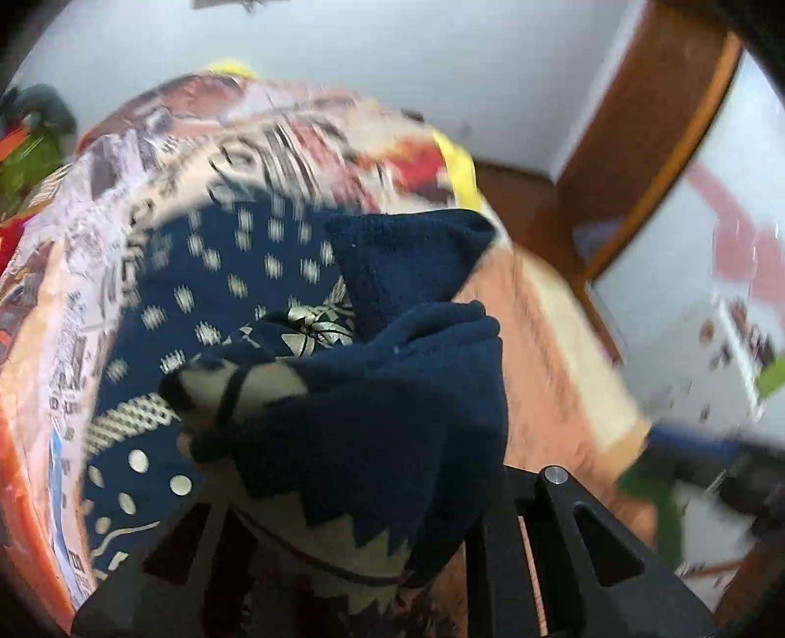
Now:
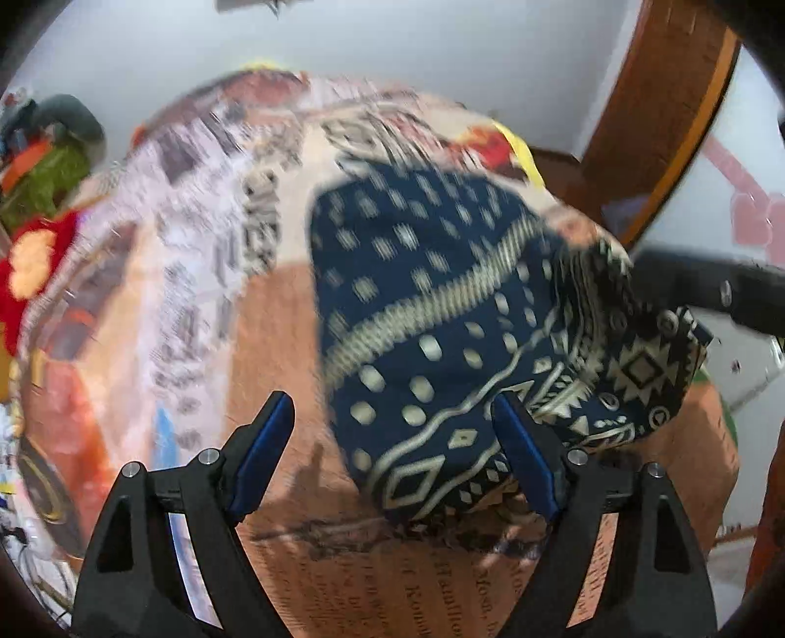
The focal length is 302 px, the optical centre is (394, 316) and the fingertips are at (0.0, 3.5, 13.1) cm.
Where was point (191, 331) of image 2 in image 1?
[80, 361]
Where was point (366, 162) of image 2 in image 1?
[234, 188]
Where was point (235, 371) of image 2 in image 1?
[91, 411]
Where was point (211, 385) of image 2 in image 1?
[81, 417]
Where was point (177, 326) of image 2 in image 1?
[71, 354]
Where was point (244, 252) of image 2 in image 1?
[121, 287]
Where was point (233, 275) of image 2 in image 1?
[111, 309]
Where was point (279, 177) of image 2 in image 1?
[157, 205]
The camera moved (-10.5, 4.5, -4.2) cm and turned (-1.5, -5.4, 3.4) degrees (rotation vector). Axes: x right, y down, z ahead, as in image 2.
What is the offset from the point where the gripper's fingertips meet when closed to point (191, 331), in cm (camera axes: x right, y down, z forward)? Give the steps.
Match in image 1: (80, 361)
Lens distortion: too large to triangulate
Depth by eye ≈ 23.5 cm
Right of the camera ≈ -18.9 cm
Down from the camera ≈ 1.4 cm
From the fingertips = (right, down, depth) - fingertips = (-18.9, 1.4, 23.5) - (0.0, 3.5, 13.1) = (-18.9, -2.1, 10.4) cm
Between the fingers? no
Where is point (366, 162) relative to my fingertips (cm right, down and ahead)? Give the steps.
Match in image 1: (234, 188)
Lens distortion: too large to triangulate
Depth by eye ≈ 29.0 cm
Right of the camera ≈ -3.0 cm
Down from the camera ≈ -16.4 cm
From the fingertips = (right, down, depth) - fingertips = (-3.0, -16.4, 29.0) - (0.0, 3.5, 13.1) = (-3.0, -19.9, 15.9) cm
Between the fingers? no
